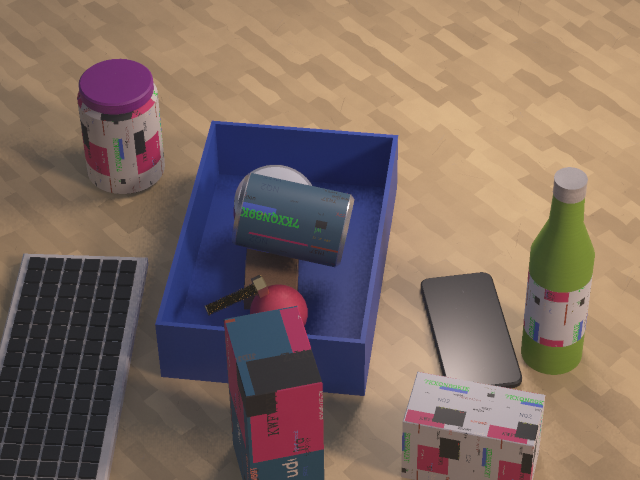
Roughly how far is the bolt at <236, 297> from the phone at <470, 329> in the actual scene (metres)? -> 0.24 m
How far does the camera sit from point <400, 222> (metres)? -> 1.89 m
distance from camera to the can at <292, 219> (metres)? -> 1.73 m
